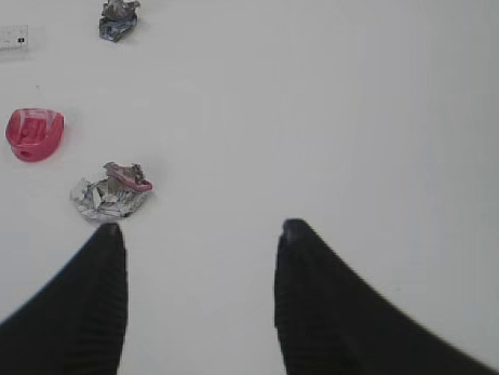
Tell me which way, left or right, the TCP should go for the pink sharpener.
left

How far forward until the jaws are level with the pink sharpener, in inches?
10.1 in

